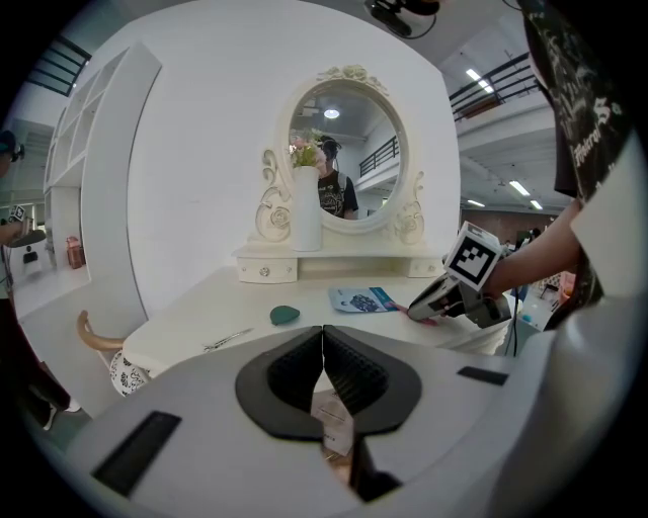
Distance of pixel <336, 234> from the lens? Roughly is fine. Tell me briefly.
53 centimetres or so.
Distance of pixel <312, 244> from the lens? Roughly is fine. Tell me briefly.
44 centimetres or so.
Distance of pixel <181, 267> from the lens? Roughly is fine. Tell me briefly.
50 centimetres or so.
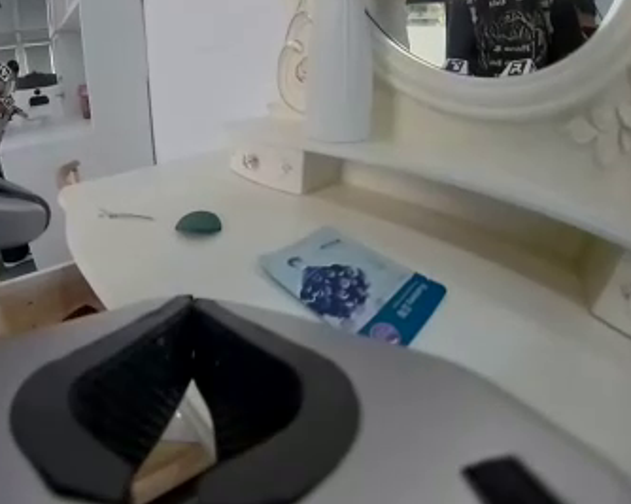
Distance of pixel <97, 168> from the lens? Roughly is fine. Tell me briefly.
82 centimetres or so.
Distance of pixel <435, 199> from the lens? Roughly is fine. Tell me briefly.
43 centimetres or so.
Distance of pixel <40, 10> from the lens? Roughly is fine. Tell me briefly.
124 centimetres or so.
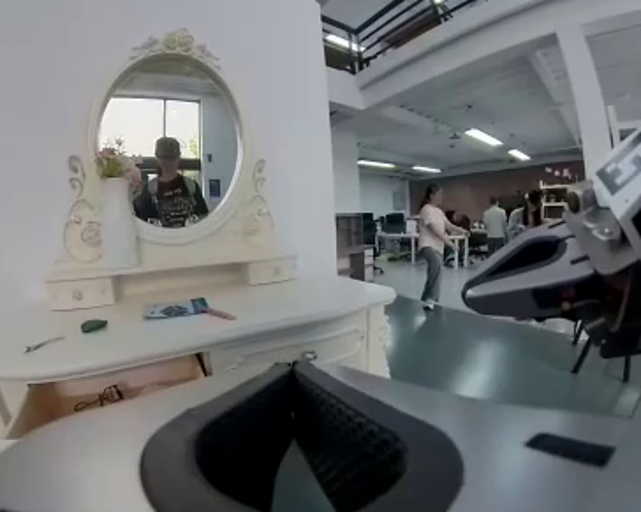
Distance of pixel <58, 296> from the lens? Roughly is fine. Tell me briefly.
47 centimetres or so.
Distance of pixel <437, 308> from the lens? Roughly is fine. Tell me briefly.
276 centimetres or so.
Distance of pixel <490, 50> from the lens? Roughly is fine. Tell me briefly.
179 centimetres or so.
